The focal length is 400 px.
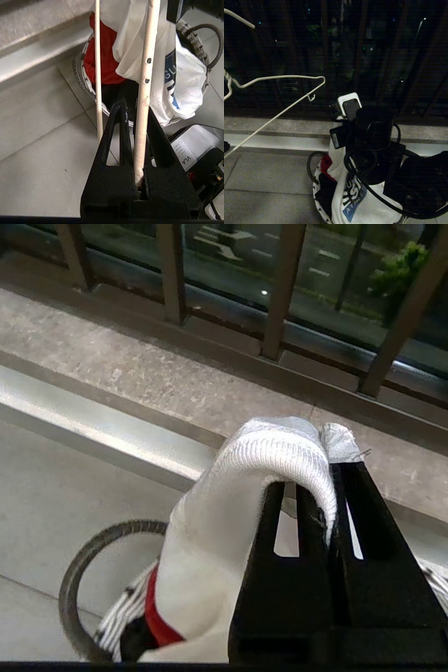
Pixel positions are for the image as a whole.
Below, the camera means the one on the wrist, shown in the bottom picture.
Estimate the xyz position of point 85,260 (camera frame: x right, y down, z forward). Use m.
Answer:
(-0.165, -0.227, 0.513)

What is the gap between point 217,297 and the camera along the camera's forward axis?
19.78 inches

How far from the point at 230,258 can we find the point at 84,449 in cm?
47.4

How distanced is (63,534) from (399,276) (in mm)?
648

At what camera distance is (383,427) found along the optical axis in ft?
1.62

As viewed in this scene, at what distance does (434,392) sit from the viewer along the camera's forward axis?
46.7cm

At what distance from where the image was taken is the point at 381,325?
44.3cm

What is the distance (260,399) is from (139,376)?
0.525 ft

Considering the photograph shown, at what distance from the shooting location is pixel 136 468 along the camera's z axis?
2.502ft

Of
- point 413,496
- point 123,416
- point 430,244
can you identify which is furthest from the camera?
point 123,416

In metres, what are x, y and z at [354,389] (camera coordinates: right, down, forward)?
(0.158, -0.072, 0.476)

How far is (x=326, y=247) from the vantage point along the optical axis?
1.266 feet

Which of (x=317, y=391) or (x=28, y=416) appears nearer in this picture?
(x=317, y=391)

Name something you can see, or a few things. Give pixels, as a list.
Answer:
- garment (254,472)

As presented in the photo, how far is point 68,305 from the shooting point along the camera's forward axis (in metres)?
0.58

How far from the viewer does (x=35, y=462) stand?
0.79 meters

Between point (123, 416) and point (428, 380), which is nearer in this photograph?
point (428, 380)

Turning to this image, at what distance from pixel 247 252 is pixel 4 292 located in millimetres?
373
